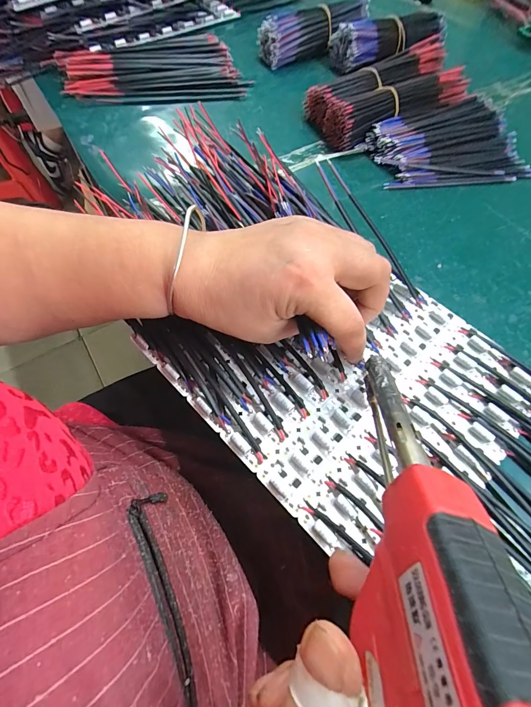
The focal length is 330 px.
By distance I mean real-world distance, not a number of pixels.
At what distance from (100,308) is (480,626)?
8.95 inches

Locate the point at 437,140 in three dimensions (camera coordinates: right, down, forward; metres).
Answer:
(0.181, -0.224, 0.347)

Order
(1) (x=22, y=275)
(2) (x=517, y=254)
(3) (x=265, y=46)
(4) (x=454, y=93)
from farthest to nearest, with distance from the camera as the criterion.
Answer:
(3) (x=265, y=46), (4) (x=454, y=93), (2) (x=517, y=254), (1) (x=22, y=275)

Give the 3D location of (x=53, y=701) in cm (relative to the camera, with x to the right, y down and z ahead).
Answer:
(-7.1, 11.6, 11.0)

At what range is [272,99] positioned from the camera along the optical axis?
1.367ft

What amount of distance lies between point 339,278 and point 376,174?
0.222m

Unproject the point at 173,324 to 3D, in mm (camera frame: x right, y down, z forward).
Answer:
(-69, -22, 248)

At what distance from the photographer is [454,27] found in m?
0.602

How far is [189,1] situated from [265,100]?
0.227 meters

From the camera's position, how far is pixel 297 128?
1.281 ft

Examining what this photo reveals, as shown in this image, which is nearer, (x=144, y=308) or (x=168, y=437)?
(x=144, y=308)

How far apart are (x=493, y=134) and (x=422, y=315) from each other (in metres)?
0.265

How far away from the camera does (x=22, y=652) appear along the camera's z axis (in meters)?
0.112

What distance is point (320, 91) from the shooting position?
366 mm

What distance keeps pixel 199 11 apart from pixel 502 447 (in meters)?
0.666

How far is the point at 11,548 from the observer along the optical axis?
125 millimetres

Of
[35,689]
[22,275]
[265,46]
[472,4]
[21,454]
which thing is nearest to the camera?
[35,689]

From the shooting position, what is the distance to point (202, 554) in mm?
257

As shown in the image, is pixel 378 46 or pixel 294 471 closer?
pixel 294 471

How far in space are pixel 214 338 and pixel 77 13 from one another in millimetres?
494

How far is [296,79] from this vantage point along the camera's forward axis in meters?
0.434

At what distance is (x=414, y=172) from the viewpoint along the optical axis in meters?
0.340

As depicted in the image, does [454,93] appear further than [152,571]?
Yes
